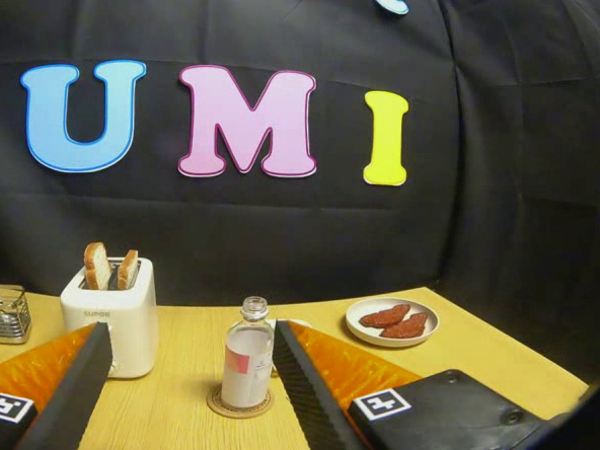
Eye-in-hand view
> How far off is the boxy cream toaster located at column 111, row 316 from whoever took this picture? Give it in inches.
13.6 in.
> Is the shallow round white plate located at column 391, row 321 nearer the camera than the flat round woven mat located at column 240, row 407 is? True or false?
False.
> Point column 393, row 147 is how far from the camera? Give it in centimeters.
92.0 cm.
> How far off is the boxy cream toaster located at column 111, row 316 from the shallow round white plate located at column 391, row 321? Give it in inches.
20.3 in.
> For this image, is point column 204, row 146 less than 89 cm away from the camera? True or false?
True.
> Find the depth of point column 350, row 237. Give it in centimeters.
90.5 cm.
